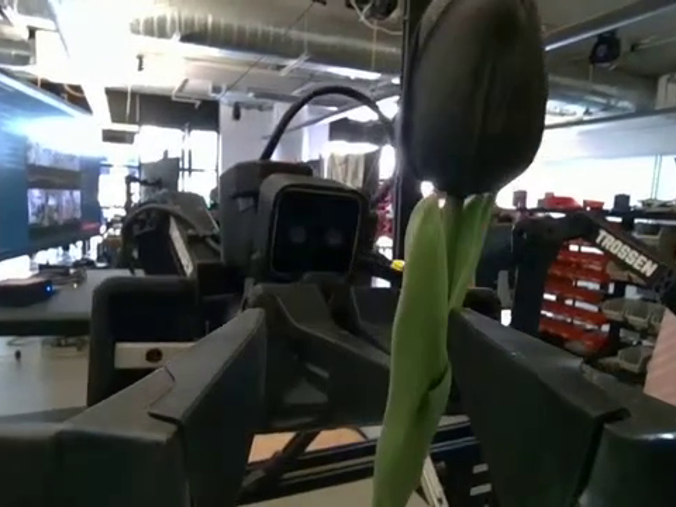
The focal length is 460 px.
Of the spot at (656, 234) and the spot at (34, 231), which has the smaller depth? -> the spot at (34, 231)
The spot at (64, 66) closer than the spot at (217, 147)? True or false? -> true
How far back from the lens is the spot at (288, 68)? (Unit: metres) Round it. -> 4.6 m
From this vantage point, how far off is the spot at (318, 476)? (Unit: metres) Round it. -> 0.7 m
Give me the depth of the spot at (669, 399). (Unit: metres) Round it. -> 1.9 m
distance the spot at (217, 147) and the spot at (64, 66)
(Unit: metres) Round it. -> 1.6 m
